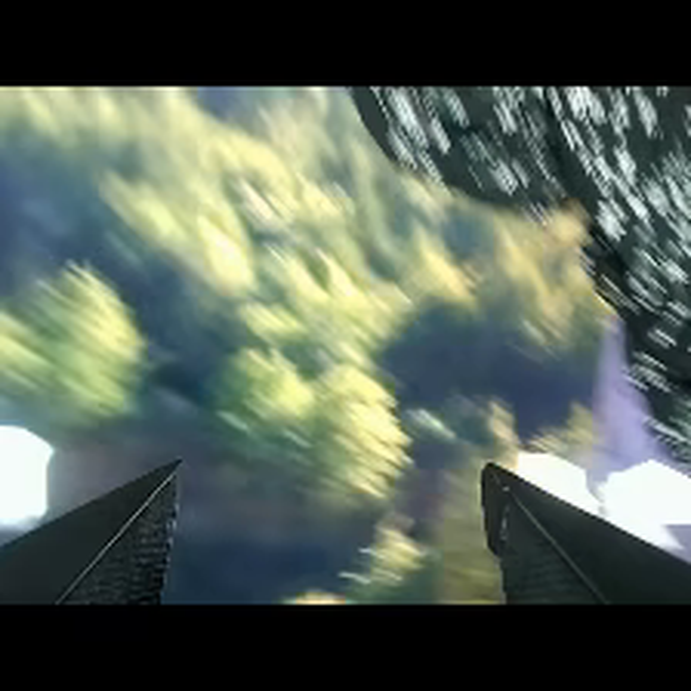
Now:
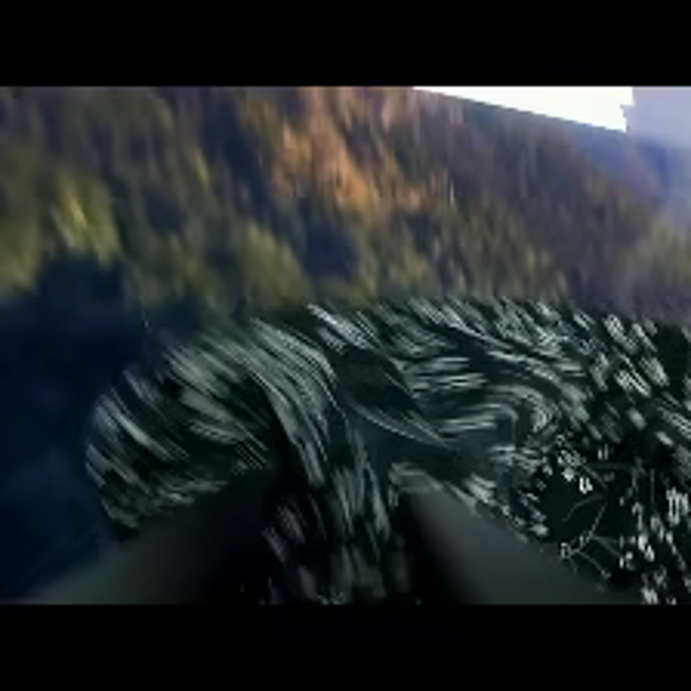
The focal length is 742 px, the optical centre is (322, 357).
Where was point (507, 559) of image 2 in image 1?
on the gripper
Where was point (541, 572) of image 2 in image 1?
on the gripper
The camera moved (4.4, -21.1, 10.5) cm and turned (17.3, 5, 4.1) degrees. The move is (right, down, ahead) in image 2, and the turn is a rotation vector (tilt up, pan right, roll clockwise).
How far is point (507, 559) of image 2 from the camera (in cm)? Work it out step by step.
In image 1: it moves with the camera, so can't triangulate
Depth by eye ≈ 11.9 cm
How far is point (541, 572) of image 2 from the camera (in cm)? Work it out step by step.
In image 1: it moves with the camera, so can't triangulate
Depth by eye ≈ 11.4 cm
